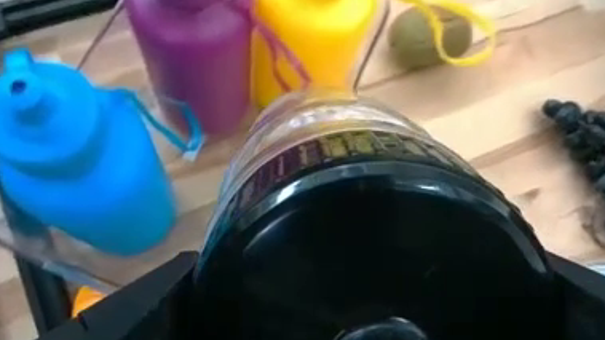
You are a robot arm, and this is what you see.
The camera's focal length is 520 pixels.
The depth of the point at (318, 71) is 33.6 cm.
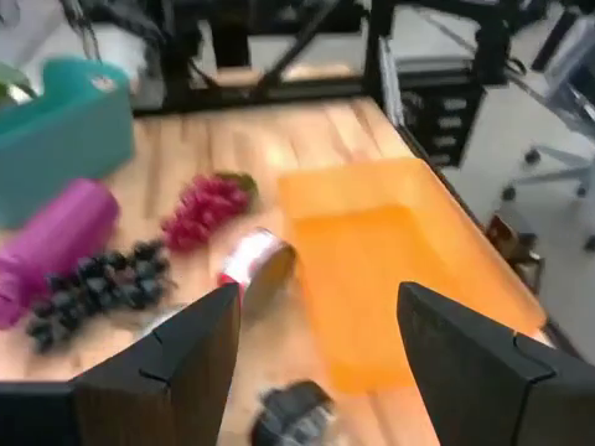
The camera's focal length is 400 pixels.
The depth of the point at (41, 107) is 63.7 cm.
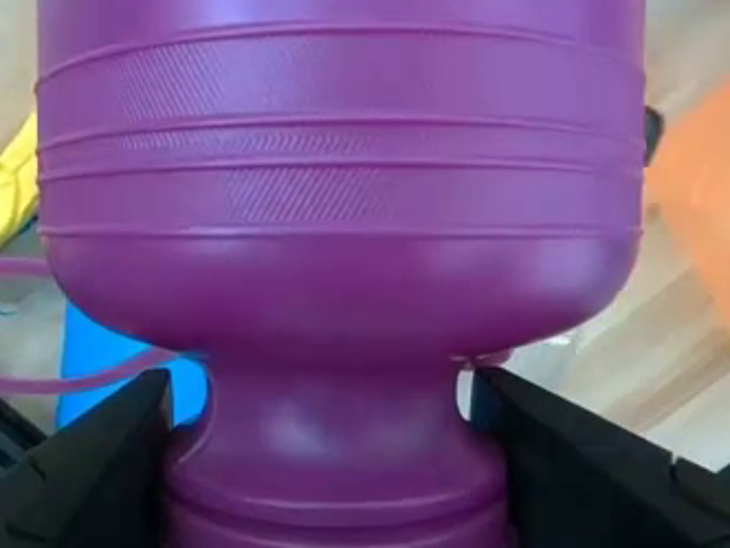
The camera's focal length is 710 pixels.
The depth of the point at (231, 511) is 8.0 cm.
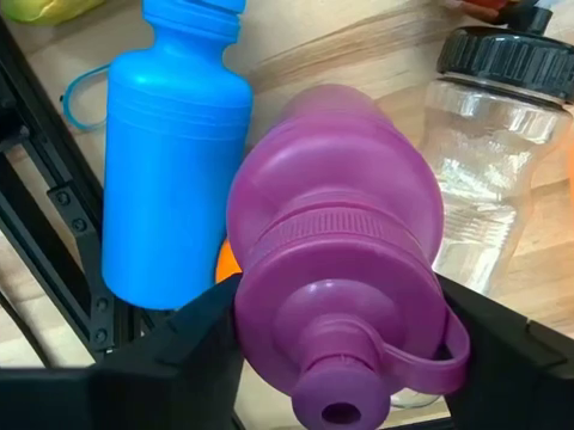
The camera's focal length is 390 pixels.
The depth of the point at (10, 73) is 23.1 cm.
